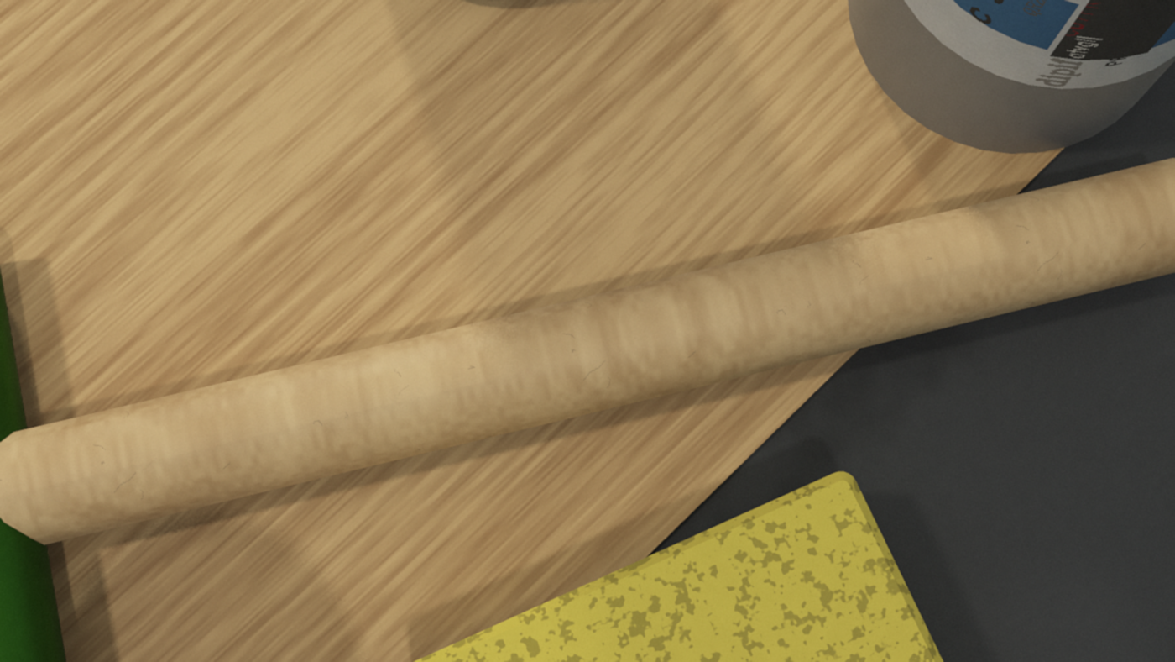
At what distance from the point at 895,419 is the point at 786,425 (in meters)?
0.02

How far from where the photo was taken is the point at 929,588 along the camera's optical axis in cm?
35.0

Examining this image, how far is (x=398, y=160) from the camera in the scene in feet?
1.22

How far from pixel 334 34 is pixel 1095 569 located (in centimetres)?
21.1

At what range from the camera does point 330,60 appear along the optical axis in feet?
1.23

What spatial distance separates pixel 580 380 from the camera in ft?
1.10

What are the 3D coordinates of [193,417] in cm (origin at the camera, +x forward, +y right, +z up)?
(33.1, -8.1, -1.8)

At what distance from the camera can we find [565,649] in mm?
313

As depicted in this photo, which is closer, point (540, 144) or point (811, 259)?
point (811, 259)

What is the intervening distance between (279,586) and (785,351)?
12.0cm

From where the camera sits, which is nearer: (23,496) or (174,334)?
(23,496)

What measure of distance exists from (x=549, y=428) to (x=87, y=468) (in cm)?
9.8

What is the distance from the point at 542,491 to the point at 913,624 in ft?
0.28

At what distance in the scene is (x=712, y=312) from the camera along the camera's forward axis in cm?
33.6

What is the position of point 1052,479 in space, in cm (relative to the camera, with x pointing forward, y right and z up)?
(35.6, 10.3, -3.3)

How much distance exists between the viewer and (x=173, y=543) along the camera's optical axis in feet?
1.15

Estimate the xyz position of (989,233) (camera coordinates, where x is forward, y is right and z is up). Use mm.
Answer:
(341, 85, 20)

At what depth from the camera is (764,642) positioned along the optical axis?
0.31 meters

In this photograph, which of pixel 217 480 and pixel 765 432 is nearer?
pixel 217 480

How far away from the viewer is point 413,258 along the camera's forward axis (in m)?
0.36

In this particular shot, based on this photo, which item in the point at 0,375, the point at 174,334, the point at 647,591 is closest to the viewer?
the point at 647,591

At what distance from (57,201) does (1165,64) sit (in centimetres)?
24.5

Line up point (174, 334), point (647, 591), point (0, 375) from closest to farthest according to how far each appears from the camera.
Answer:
1. point (647, 591)
2. point (0, 375)
3. point (174, 334)
